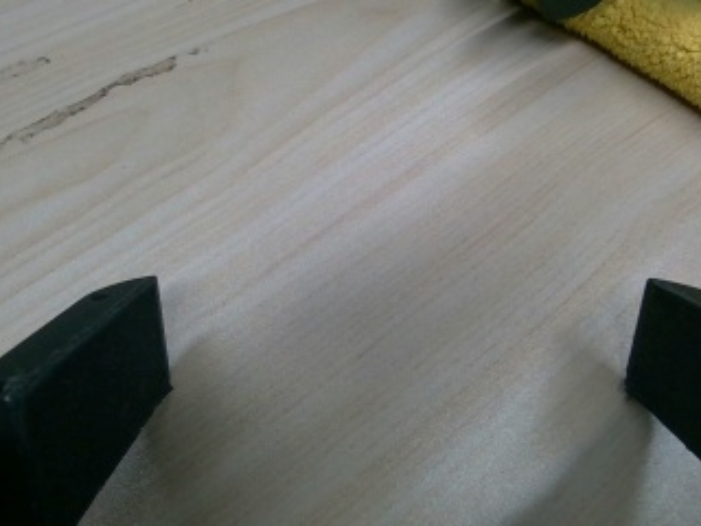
Query: Is the surface at (664, 481) nearer the camera than the surface at (9, 167), or is it the reverse?
Result: the surface at (664, 481)
Query: Please tell me the depth of the surface at (491, 119) as seen from the camera. (in millimetres) No need to be exact.
Result: 129 mm
Query: In this picture, how far from the camera is the surface at (200, 167)? (in millimetres) No need to be exact.
Result: 122 mm
